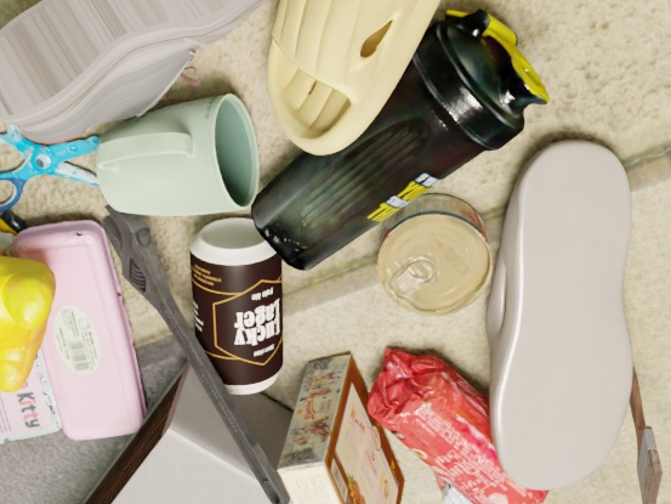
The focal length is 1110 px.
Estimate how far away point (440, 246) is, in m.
0.831
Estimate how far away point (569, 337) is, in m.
0.814
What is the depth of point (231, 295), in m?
0.848
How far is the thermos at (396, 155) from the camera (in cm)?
79.2
